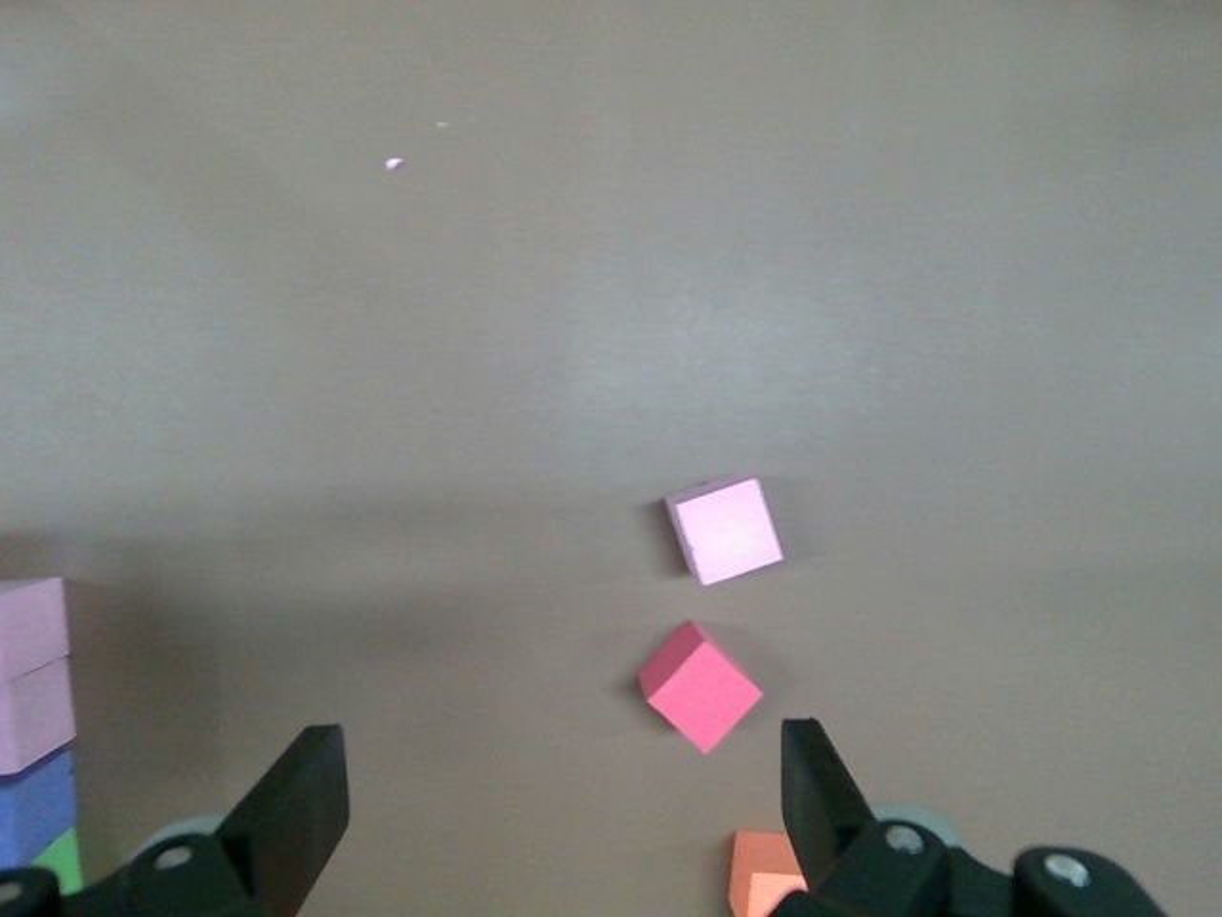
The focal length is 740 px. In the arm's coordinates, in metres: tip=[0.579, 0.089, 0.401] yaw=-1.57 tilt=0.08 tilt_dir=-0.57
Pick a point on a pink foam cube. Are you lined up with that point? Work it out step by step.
Pink foam cube: at (694, 682)
Spot straight below the gripper: (575, 512)
Error right in the picture ≈ 0.082 m
Error up in the picture ≈ -0.114 m
Picture right, in the arm's axes = (cos(yaw), sin(yaw)) = (cos(-1.57), sin(-1.57)) = (0.001, -1.000)
Picture up, in the arm's axes = (-sin(yaw), cos(yaw)) = (1.000, 0.001)
Move = error right × picture right + error up × picture up = 0.082 × (0.001, -1.000) + (-0.114) × (1.000, 0.001) = (-0.114, -0.082) m
Goal = tip + move = (0.579, 0.089) + (-0.114, -0.082) = (0.465, 0.007) m
Length of the move = √((-0.114)² + (-0.082)²) = 0.140 m
Lined up (within 0.02 m)? 0.140 ≥ 0.02, so no
